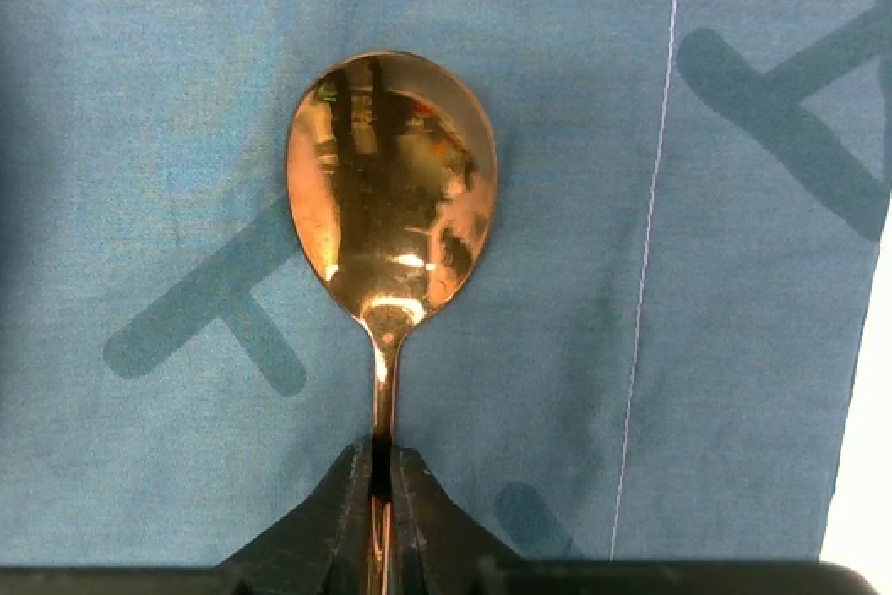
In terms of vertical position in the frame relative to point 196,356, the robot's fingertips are further down.
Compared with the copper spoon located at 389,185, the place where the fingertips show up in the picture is lower.
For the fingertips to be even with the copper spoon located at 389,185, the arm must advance 2.3 cm.
